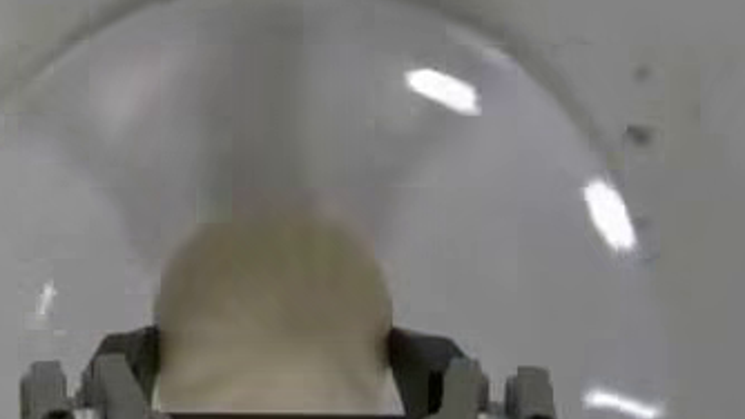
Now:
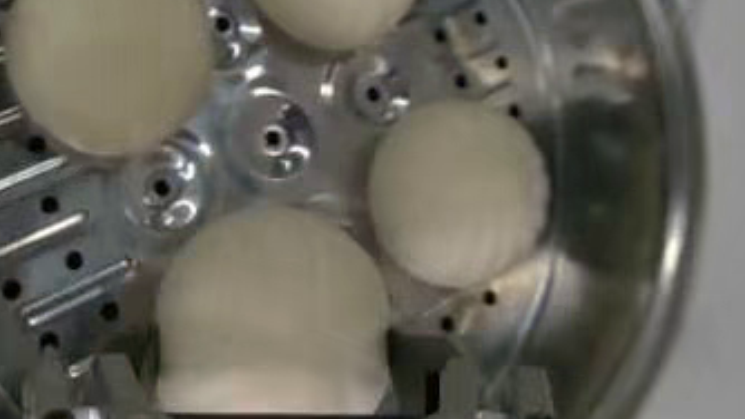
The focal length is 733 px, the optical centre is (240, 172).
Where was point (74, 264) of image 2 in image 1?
out of view
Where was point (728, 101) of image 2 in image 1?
out of view
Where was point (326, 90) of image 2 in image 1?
out of view
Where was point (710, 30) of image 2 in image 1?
out of view
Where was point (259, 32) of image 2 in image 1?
out of view
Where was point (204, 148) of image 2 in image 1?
out of view
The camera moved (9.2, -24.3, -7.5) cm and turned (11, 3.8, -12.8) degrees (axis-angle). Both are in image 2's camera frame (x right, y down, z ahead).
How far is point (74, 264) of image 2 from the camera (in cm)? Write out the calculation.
Match in image 1: out of view, so can't triangulate
Depth ≈ 28.0 cm
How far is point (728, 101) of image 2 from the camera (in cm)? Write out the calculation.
Match in image 1: out of view, so can't triangulate
Depth ≈ 51.5 cm
